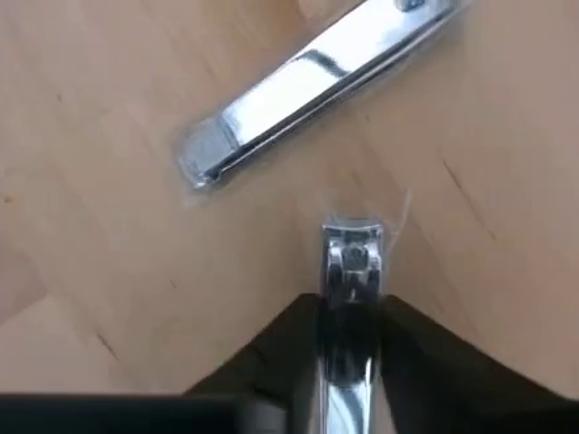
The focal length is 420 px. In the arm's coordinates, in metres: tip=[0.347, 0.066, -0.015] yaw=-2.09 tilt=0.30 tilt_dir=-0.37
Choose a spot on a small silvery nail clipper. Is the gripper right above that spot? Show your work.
Small silvery nail clipper: pixel (352, 255)
Spot straight below the gripper: (356, 309)
Offset right in the image ≈ -0.002 m
Offset up in the image ≈ 0.015 m
Image right, in the arm's axes = (cos(yaw), sin(yaw)) = (cos(-2.09), sin(-2.09)) = (-0.496, -0.868)
Image up, in the arm's axes = (-sin(yaw), cos(yaw)) = (0.868, -0.496)
Move = offset right * image right + offset up * image up = -0.002 * (-0.496, -0.868) + 0.015 * (0.868, -0.496) = (0.014, -0.006) m
Goal = tip + move = (0.347, 0.066) + (0.014, -0.006) = (0.361, 0.060) m
Length of the move = sqrt(0.014^2 + (-0.006)^2) = 0.015 m
Lined up (within 0.02 m)? 0.015 < 0.02, so yes
